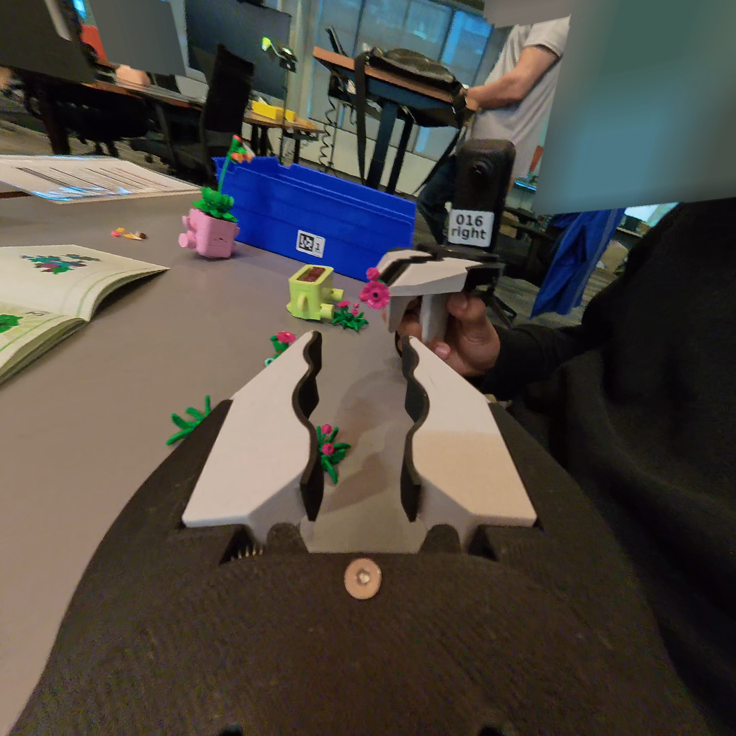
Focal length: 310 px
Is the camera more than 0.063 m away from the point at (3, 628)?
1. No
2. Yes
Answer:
2
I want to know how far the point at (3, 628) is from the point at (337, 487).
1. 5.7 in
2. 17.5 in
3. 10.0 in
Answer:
1
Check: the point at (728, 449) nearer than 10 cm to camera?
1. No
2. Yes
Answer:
1
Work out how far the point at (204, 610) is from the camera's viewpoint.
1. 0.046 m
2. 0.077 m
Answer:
1
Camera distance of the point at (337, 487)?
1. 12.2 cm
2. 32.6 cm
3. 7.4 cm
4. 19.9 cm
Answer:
4
